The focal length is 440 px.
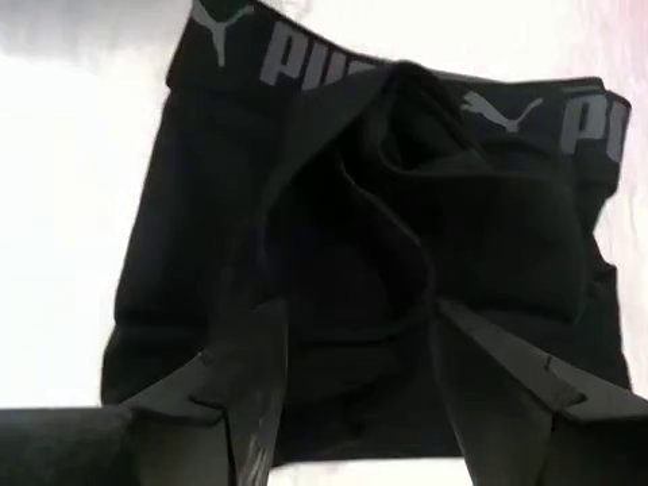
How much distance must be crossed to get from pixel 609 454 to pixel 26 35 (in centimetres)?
24.3

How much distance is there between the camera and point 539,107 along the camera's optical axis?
0.187 m

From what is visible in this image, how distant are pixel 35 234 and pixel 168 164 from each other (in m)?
0.063

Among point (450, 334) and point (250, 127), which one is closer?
point (450, 334)

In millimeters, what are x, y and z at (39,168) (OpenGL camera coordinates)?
(-117, 31, -176)

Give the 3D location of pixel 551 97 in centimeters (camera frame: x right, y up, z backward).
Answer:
(9.7, 6.2, -18.8)

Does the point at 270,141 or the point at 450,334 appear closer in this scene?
the point at 450,334

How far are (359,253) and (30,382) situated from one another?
129mm

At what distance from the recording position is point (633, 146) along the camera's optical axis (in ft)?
0.660

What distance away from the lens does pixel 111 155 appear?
180 millimetres

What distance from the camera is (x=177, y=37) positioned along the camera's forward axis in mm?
193

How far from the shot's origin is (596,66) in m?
0.207

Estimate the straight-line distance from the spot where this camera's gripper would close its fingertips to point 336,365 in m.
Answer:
0.044

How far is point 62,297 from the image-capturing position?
164 mm

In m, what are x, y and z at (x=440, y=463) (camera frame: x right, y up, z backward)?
(0.046, -0.086, -0.171)

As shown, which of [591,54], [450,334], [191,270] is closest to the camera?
[450,334]

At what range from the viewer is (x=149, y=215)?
0.154 metres

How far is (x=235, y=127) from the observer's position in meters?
0.166

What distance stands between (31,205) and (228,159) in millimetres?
84

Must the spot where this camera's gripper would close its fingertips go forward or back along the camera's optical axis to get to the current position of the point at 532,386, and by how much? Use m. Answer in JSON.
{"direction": "back", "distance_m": 0.044}

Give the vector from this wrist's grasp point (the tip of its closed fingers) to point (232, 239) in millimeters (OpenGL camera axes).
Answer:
(-41, 20, -46)

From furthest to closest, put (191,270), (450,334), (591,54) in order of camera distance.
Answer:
(591,54) → (191,270) → (450,334)

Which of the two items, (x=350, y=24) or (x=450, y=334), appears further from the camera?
(x=350, y=24)

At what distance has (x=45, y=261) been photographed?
0.166 m

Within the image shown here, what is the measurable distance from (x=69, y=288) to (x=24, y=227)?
3.1 cm

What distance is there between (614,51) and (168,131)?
207 mm

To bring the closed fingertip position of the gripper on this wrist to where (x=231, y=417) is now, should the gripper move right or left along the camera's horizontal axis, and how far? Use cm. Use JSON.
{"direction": "left", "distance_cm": 2.1}
